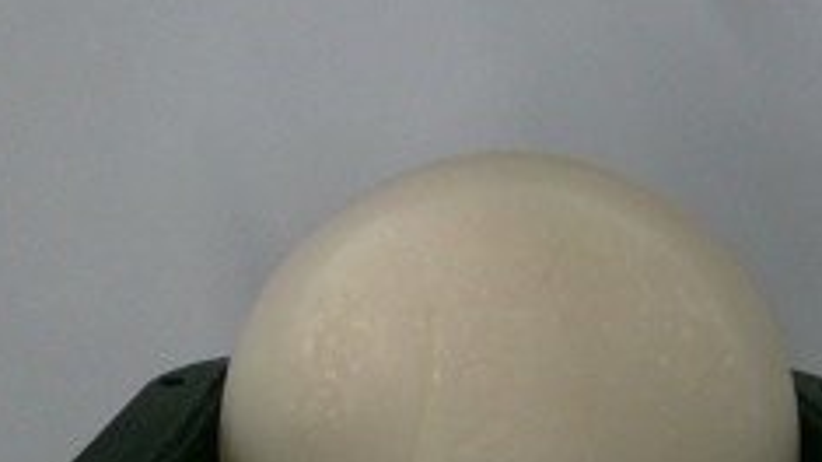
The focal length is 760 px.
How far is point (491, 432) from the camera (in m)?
0.074
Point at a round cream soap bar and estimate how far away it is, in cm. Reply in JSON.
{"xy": [512, 414], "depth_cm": 7.4}
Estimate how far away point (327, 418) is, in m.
0.076
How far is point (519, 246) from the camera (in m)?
0.075
